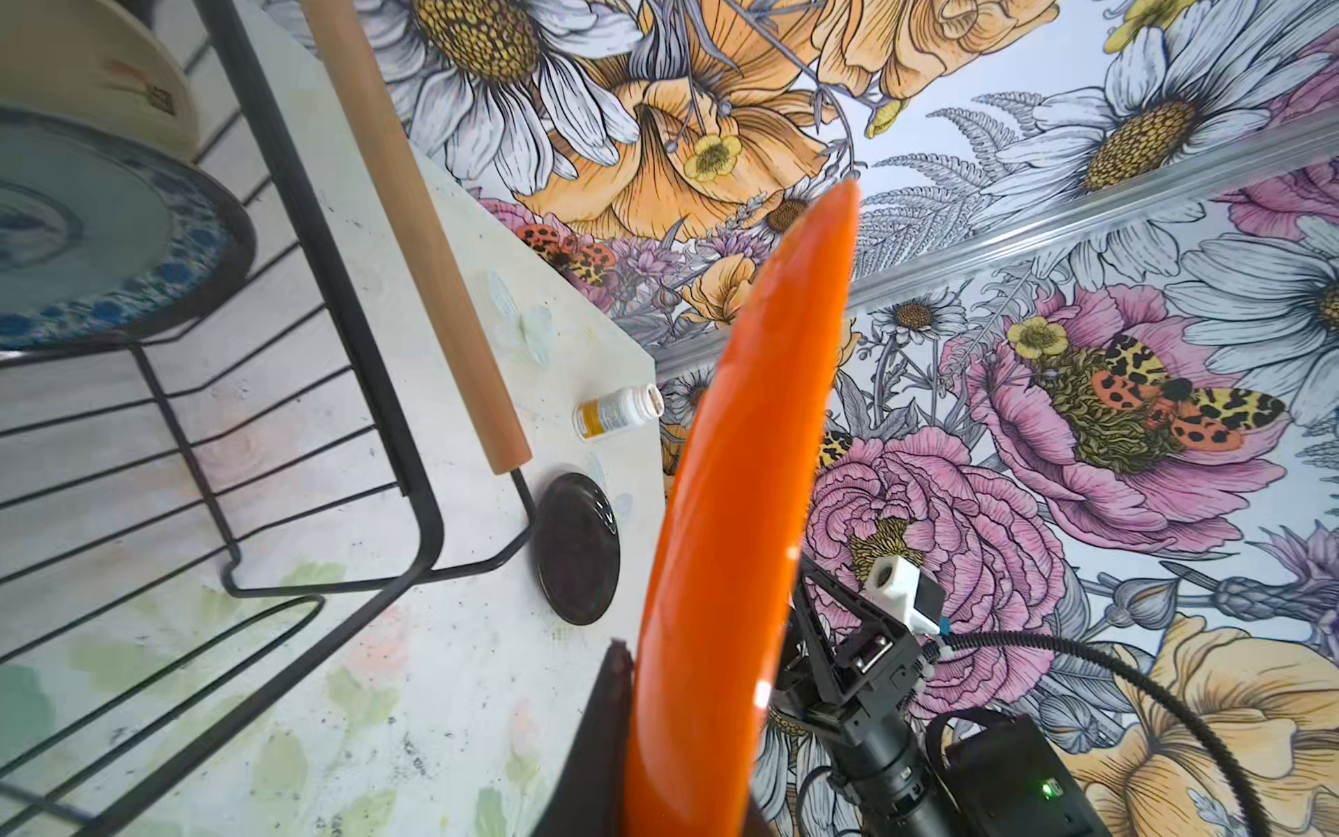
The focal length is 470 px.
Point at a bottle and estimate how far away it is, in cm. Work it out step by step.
Position in the image: (634, 405)
Edge pixels: (574, 422), (662, 398)
Size in the image = √((662 − 574)² + (422 − 398)²) = 91 px
Actual size ≈ 11.6 cm
Distance from the camera = focal length × actual size / size in the image = 470 × 11.6 / 91 = 59.9 cm
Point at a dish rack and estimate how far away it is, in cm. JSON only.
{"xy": [155, 381], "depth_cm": 25.4}
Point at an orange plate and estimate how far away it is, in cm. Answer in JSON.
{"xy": [681, 692], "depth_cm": 5.8}
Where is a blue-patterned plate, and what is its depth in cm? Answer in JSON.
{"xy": [127, 239], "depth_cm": 20.1}
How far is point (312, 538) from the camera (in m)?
0.30
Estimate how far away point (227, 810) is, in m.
0.24
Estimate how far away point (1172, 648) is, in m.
0.50
